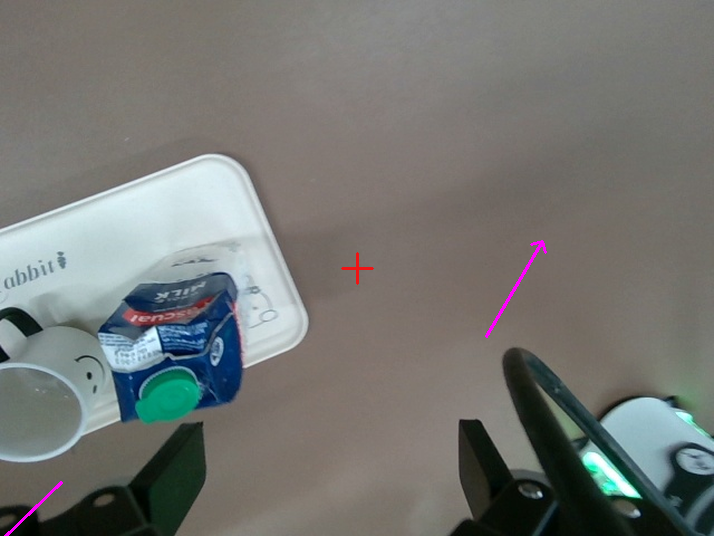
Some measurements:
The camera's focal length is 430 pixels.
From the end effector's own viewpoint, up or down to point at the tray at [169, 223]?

up

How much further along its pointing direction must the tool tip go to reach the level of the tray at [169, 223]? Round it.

10 inches

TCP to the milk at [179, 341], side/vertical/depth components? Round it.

left 4 inches, up 0 inches and forward 4 inches

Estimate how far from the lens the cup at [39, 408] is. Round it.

16 inches

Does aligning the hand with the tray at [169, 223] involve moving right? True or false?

false

